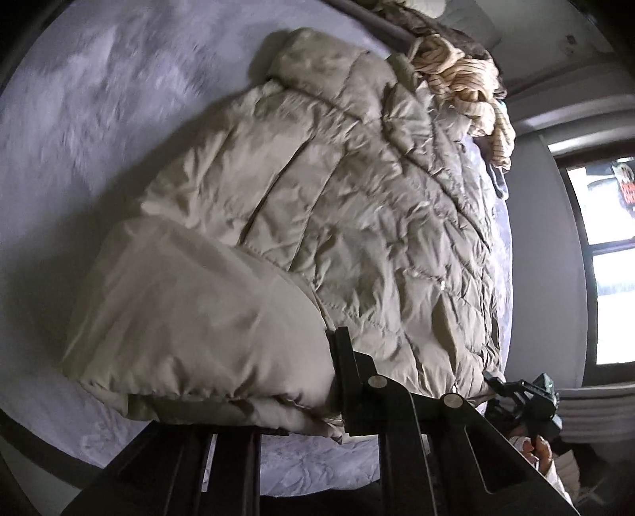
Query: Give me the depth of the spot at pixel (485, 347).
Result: 15 inches
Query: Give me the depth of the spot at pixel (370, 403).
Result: 3 inches
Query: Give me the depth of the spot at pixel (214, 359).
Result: 3 inches
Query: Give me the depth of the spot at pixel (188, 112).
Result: 6 inches
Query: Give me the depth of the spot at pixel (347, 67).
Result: 10 inches
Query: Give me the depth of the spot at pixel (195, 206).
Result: 5 inches
